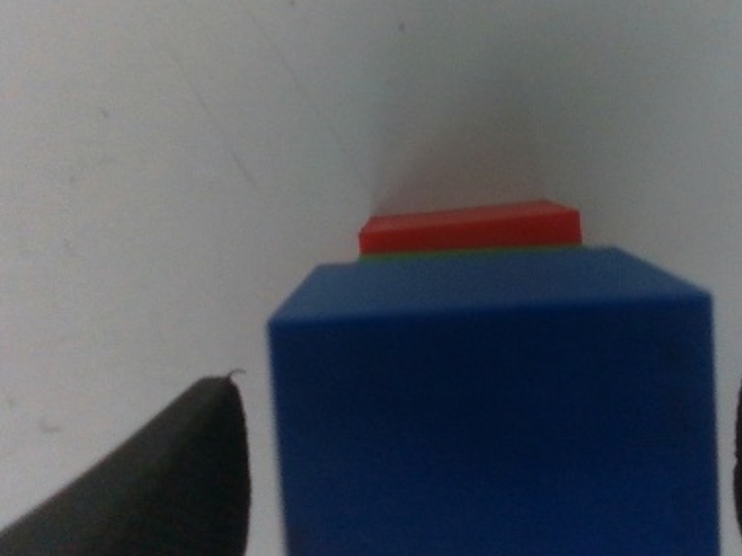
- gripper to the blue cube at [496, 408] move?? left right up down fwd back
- Left by 1 millimetre; up by 0 millimetres; forward by 3 millimetres
